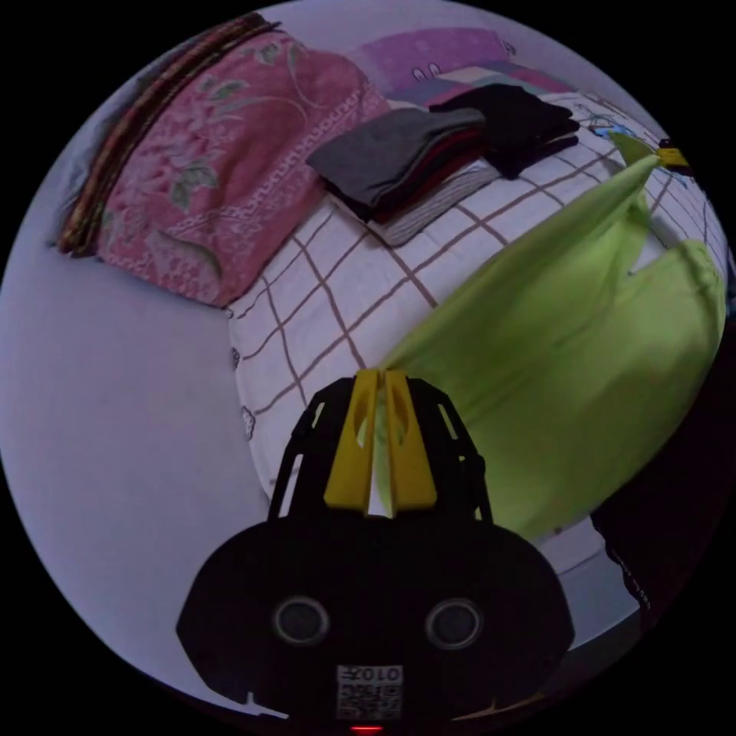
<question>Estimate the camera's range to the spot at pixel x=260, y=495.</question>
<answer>17.8 in</answer>
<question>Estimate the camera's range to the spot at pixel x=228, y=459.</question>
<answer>17.2 in</answer>
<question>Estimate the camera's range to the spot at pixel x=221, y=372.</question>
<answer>21.9 in</answer>
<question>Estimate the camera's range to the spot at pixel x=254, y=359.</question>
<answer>24.0 in</answer>
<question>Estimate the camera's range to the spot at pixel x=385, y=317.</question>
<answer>16.0 in</answer>
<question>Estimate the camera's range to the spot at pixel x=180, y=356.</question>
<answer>17.8 in</answer>
